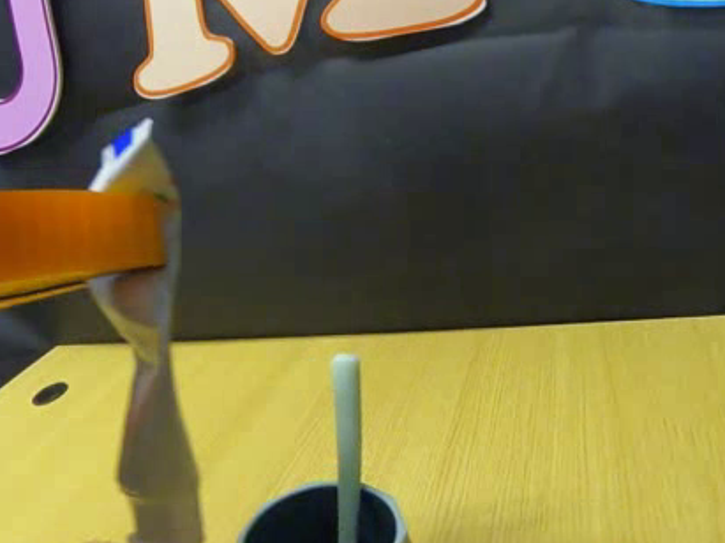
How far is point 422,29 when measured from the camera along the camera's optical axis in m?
0.49

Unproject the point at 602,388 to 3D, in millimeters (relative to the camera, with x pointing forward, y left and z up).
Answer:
(438, -202, -111)

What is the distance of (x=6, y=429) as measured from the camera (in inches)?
22.55

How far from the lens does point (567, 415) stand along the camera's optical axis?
0.41m

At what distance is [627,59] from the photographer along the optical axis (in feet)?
1.47

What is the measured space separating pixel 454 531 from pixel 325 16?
0.52 metres

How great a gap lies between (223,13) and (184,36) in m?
0.05

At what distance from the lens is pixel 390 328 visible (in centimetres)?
62.9

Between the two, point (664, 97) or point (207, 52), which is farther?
point (207, 52)

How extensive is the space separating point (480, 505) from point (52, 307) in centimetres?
69.5

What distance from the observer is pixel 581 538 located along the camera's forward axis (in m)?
0.28

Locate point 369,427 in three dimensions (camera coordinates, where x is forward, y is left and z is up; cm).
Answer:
(45.6, -0.3, -14.7)

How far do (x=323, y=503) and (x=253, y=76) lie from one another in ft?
1.54

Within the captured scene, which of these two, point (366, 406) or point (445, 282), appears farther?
point (445, 282)

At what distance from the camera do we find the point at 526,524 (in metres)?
0.31

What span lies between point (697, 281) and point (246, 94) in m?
0.52

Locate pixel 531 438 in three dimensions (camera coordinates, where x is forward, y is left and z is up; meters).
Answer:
(0.395, -0.126, -0.142)

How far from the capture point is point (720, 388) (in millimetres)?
392

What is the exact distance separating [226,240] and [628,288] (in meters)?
0.44

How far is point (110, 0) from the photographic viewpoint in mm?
526

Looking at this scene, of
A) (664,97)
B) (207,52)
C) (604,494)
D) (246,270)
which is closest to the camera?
(604,494)

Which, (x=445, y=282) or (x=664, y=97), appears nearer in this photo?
(x=664, y=97)

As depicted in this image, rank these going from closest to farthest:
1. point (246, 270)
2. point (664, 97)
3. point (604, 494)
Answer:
point (604, 494) < point (664, 97) < point (246, 270)
